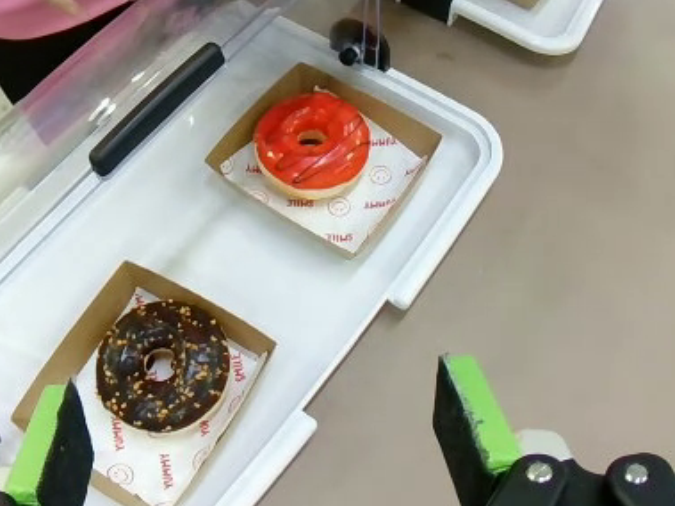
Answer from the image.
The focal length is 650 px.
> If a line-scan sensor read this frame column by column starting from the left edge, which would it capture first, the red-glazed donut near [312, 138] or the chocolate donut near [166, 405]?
The chocolate donut.
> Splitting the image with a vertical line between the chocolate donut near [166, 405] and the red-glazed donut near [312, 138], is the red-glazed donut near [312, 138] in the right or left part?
Right.
